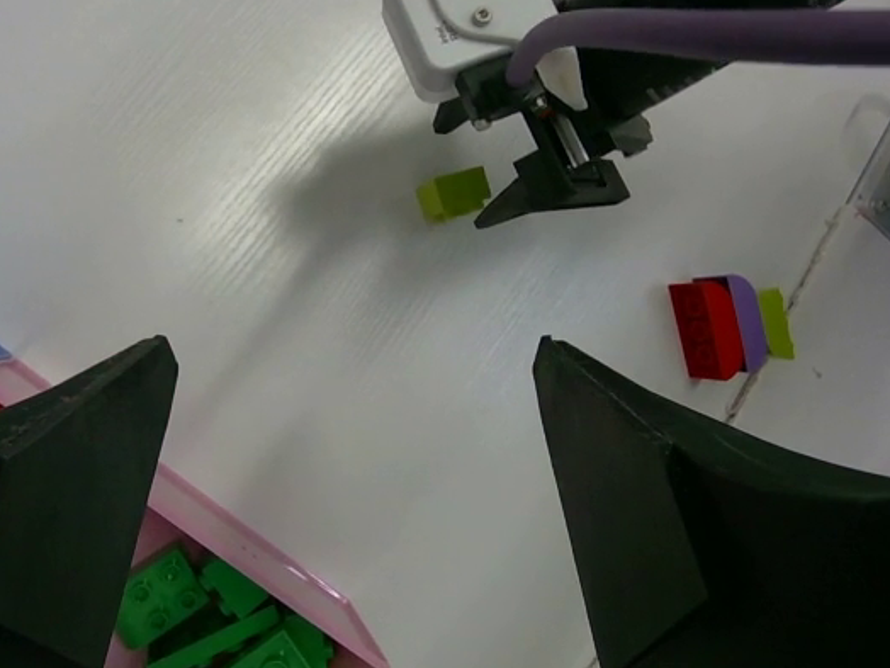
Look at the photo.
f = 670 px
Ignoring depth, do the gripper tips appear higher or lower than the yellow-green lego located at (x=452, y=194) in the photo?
Lower
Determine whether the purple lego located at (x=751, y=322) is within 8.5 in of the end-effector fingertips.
No
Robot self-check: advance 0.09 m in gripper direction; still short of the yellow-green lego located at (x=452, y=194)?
Yes
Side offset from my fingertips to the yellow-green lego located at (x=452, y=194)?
Right by 4.8 cm
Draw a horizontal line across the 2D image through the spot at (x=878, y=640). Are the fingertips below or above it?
Above
